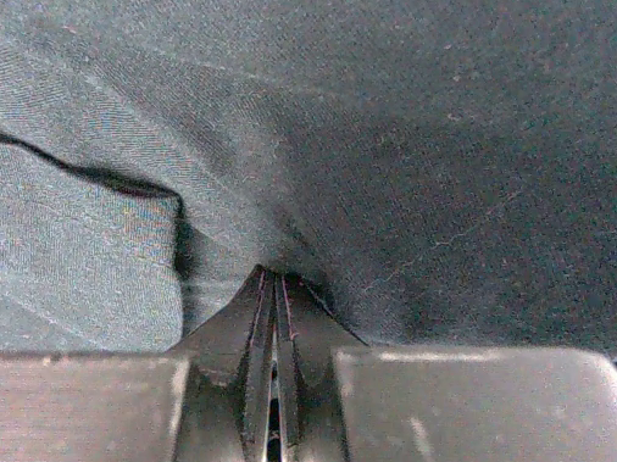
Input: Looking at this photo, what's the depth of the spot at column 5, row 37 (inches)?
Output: Seen from the camera, the spot at column 5, row 37 lies at a depth of 3 in.
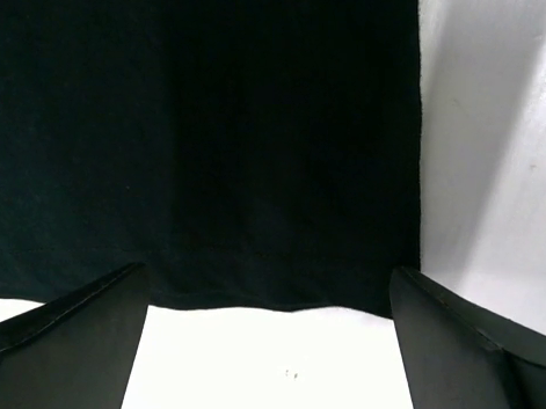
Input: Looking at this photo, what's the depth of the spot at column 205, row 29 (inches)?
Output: Seen from the camera, the spot at column 205, row 29 lies at a depth of 5 in.
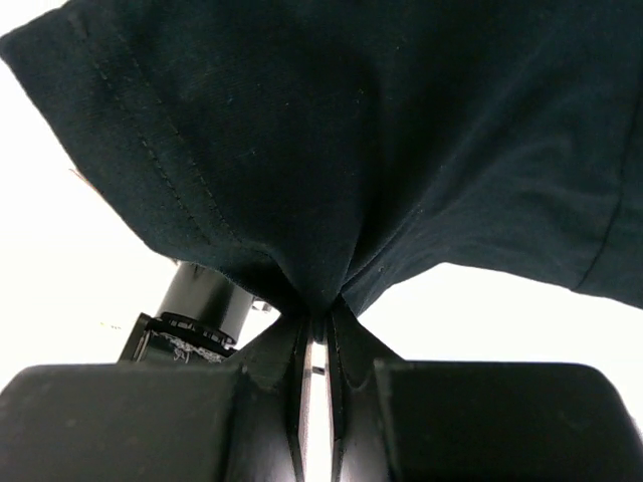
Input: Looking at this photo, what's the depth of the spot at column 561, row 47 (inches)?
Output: Seen from the camera, the spot at column 561, row 47 lies at a depth of 5 in.
